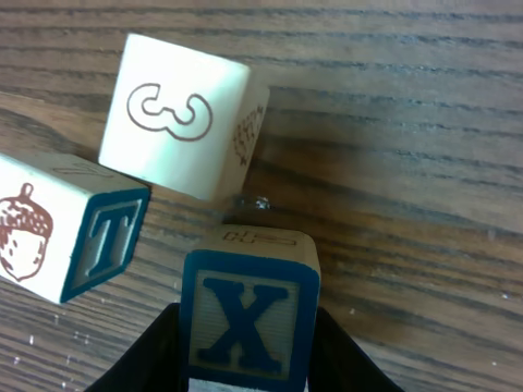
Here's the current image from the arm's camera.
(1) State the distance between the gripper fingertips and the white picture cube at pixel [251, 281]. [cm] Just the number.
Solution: 2.5
